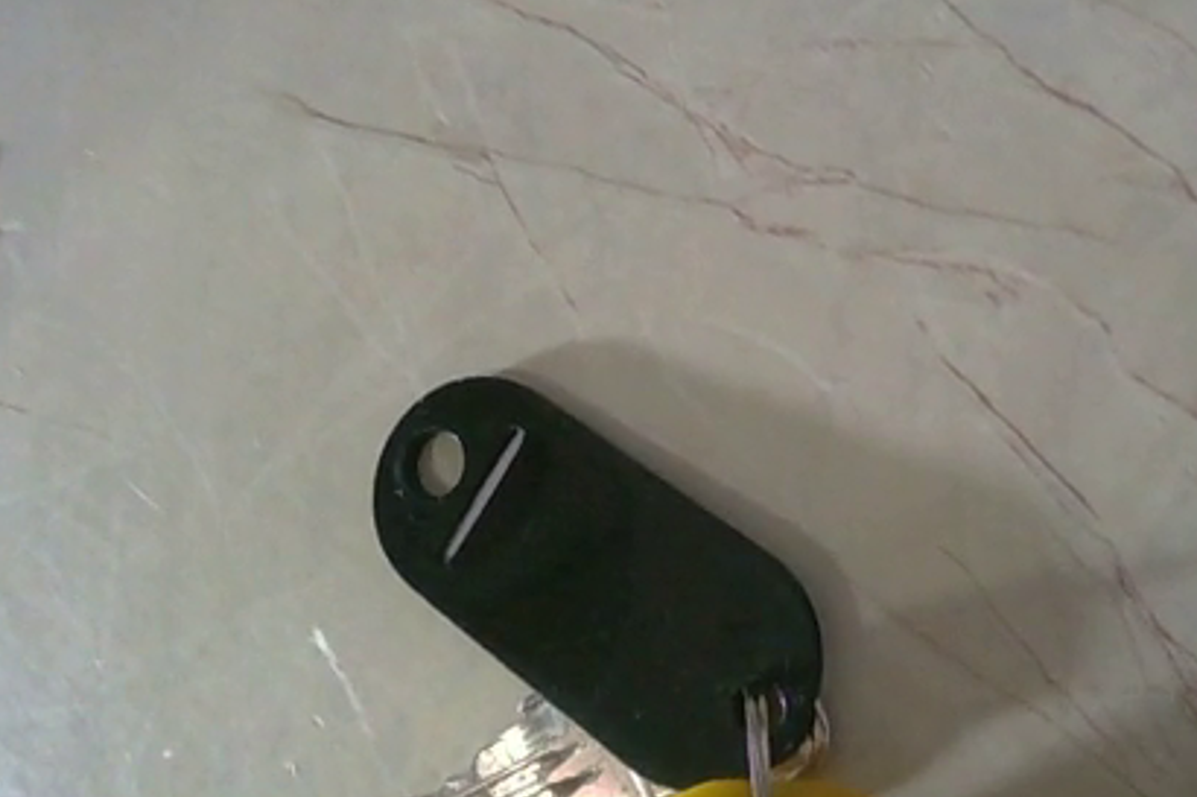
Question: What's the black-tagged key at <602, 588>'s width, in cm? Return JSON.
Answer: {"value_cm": 2.2}

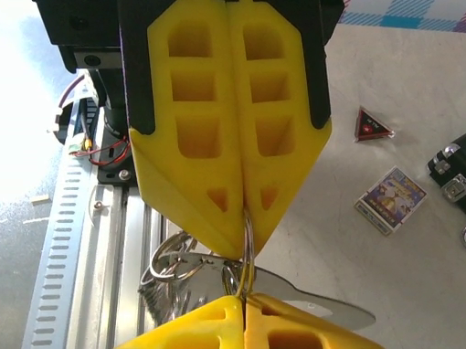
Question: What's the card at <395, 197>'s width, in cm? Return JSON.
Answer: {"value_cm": 5.7}

